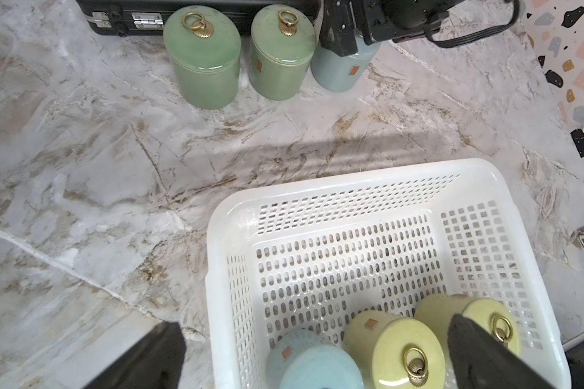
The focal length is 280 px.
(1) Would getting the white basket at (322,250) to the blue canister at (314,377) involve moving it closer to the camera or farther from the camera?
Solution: Closer
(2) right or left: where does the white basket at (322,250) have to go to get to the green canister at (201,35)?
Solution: Left
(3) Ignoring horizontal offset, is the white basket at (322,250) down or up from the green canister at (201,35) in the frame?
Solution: Down
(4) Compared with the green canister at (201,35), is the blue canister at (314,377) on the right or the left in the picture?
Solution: Right
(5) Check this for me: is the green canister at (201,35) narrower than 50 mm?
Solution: No
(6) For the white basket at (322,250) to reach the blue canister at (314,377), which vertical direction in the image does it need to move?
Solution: Down
